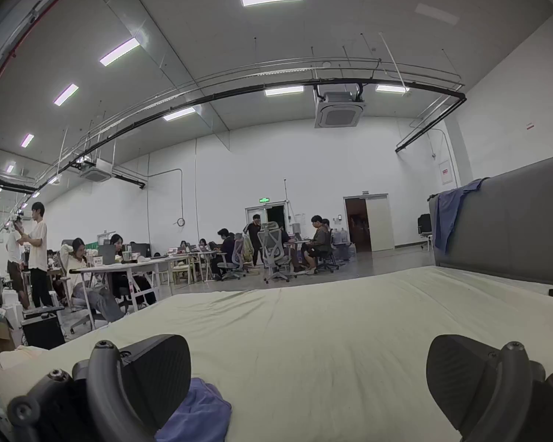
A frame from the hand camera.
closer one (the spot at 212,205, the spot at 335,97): the spot at 335,97
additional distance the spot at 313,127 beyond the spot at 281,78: 2.49 metres
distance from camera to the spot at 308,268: 4.52 metres
